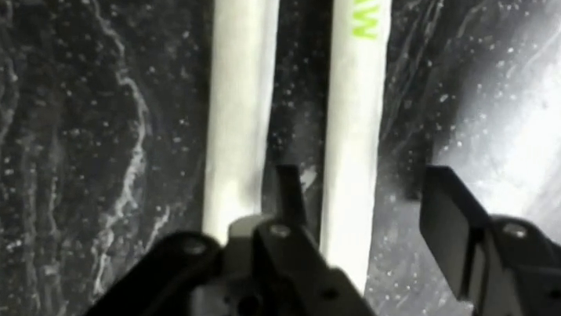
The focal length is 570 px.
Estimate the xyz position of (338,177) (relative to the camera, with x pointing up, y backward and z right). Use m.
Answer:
(-0.006, -0.169, 0.017)

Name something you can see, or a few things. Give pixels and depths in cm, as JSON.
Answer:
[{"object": "straw", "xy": [356, 115], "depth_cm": 16.1}, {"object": "countertop", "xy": [24, 92], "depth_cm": 16.9}]

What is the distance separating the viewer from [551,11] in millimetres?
160

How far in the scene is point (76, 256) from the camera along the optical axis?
0.628ft

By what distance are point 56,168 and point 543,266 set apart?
13.9 centimetres

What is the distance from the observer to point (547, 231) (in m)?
0.187

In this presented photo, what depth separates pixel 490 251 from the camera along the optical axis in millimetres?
123

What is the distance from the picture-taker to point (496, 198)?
0.183 meters

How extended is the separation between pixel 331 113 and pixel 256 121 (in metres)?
0.022

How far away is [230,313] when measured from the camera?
0.119 m

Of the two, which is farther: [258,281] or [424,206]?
[424,206]

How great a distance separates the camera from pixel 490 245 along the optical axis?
0.410 feet

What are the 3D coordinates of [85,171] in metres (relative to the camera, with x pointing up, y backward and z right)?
(-0.004, -0.179, -0.062)

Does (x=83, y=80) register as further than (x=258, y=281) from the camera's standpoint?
Yes

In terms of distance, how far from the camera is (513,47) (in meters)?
0.164

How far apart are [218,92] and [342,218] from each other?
53 millimetres

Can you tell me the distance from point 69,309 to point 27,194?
1.79 inches

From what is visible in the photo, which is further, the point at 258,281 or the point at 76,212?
the point at 76,212
